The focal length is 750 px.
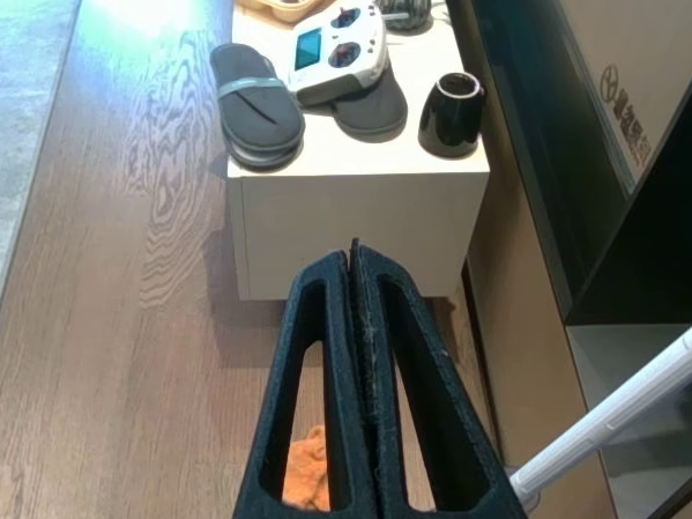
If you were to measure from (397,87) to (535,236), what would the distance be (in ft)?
1.034

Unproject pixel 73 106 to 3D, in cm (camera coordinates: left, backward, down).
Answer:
(67.0, -176.2, -37.1)

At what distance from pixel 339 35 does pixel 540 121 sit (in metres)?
0.340

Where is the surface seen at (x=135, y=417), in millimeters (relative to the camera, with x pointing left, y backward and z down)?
(372, -1246, 274)

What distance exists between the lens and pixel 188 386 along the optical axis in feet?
4.237

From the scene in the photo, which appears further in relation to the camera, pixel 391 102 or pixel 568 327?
pixel 391 102

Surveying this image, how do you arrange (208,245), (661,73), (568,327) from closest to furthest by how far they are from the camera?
(661,73) → (568,327) → (208,245)

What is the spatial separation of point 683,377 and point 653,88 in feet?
0.959

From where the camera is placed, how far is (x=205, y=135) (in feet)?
5.681

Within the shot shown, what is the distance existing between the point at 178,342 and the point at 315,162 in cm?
47.5

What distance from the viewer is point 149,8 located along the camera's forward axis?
2051mm

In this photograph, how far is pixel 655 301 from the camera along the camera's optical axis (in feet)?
3.104

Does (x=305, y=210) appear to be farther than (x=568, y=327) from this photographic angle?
Yes

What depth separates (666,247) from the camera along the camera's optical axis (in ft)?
2.867

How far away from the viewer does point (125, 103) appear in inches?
70.14

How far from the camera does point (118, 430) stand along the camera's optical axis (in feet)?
4.025

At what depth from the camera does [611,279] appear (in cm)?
90.8
